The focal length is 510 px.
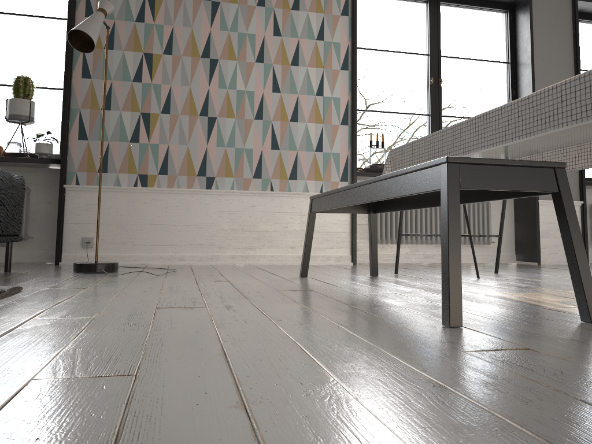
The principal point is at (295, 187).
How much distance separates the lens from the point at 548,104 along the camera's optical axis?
1.85 m

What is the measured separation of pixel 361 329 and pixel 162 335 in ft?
1.57

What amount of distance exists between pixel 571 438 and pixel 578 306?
3.21ft

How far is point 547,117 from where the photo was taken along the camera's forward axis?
1.86m

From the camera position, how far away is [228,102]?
166 inches

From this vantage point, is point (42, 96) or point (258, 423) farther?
point (42, 96)

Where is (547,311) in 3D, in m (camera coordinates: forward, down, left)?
(1.63, 0.40, -0.80)

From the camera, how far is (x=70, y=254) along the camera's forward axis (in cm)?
383

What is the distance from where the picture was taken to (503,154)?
3094mm

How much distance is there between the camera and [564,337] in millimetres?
1191

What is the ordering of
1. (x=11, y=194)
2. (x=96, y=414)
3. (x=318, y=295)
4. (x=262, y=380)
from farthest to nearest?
1. (x=11, y=194)
2. (x=318, y=295)
3. (x=262, y=380)
4. (x=96, y=414)

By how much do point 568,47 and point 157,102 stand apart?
395 cm

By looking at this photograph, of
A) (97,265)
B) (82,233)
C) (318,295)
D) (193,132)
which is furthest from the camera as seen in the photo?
(193,132)

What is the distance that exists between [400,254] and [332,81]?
5.55ft

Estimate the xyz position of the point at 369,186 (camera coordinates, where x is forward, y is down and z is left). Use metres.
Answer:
(2.01, 0.00, -0.29)

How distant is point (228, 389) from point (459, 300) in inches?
30.2

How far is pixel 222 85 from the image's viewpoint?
13.8ft

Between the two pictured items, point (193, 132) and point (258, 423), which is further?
point (193, 132)

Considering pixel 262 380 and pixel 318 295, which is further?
pixel 318 295

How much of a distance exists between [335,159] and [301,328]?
3.17 m

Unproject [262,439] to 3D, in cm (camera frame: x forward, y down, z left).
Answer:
(58, 29, 4)

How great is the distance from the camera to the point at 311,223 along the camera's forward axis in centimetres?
288

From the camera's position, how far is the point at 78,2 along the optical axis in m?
4.02
